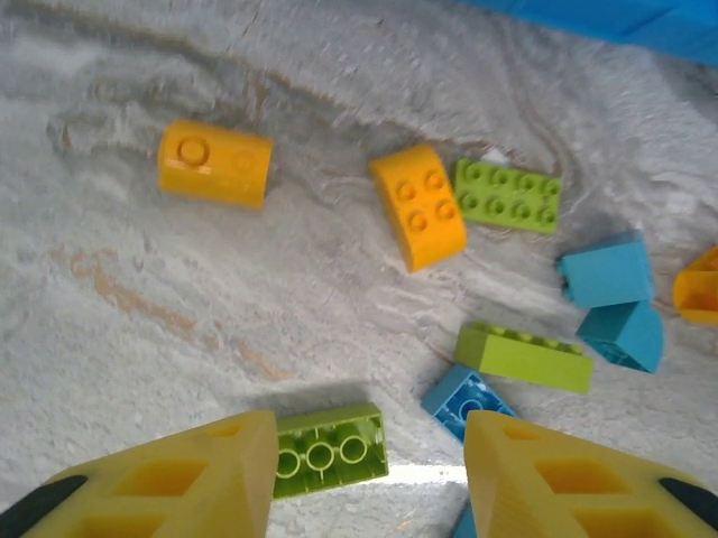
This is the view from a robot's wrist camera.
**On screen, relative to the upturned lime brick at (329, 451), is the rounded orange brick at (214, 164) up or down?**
Up.

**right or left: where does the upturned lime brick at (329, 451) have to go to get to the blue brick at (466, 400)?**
Right.

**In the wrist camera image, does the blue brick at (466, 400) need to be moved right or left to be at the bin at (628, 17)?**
Right.

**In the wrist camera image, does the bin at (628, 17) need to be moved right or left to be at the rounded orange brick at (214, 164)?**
Left.

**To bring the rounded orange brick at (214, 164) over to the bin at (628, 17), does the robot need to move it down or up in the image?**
Up.

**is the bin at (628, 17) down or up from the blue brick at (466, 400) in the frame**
Up.

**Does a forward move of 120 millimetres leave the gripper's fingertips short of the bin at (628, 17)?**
Yes.

